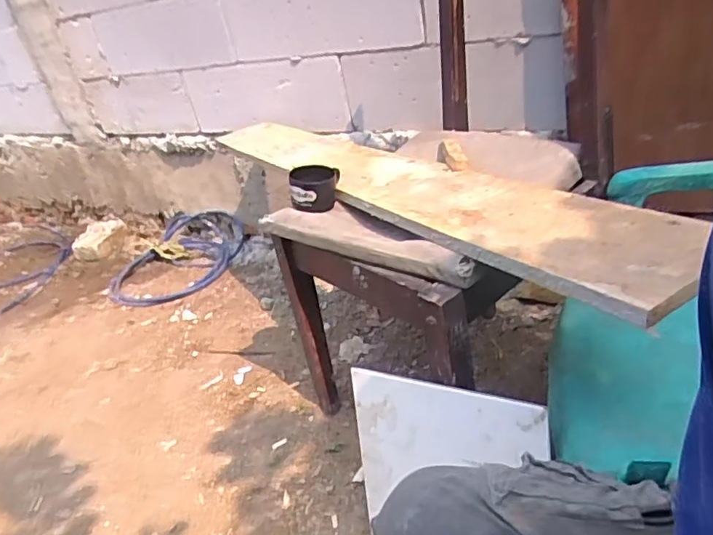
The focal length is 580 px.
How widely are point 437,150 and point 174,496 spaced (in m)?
0.788

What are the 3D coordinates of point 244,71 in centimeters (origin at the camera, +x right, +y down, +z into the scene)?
(-28.6, -50.2, 148.2)

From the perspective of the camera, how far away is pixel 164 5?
1454mm

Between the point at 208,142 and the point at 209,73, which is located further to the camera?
the point at 208,142

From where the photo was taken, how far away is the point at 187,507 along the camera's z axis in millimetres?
1035

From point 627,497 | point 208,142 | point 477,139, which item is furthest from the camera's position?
point 208,142

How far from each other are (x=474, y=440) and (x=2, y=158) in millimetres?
2151

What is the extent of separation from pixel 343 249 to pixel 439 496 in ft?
1.334

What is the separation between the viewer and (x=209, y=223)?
187.0 cm

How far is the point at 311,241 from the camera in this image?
2.913 feet

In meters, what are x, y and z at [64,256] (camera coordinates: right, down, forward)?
(-1.003, -0.036, 2.007)

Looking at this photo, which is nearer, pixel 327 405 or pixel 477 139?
pixel 477 139

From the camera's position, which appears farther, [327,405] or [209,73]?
[209,73]

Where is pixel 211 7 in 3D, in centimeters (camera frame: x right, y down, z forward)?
(-34.6, -62.0, 138.3)

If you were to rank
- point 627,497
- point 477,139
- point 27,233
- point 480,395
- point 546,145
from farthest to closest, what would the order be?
point 27,233 → point 477,139 → point 546,145 → point 480,395 → point 627,497

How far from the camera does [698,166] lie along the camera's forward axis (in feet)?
2.645

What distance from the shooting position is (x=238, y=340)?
145.7cm

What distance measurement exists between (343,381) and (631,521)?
82.3 cm

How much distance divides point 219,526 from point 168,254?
3.639 feet

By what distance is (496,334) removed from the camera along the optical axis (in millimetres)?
1247

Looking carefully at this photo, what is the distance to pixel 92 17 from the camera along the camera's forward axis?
1565 mm

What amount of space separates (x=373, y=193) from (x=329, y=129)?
623 millimetres

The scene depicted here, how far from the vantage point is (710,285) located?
26.8 centimetres
